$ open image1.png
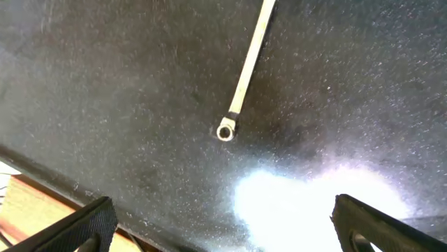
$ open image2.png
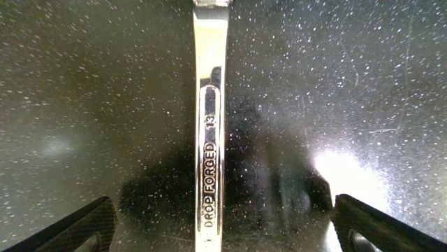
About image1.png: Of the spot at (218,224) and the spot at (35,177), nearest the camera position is the spot at (218,224).
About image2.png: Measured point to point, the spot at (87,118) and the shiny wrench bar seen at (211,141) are 5.8 centimetres apart.
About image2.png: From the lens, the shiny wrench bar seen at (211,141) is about 10.1 centimetres away.
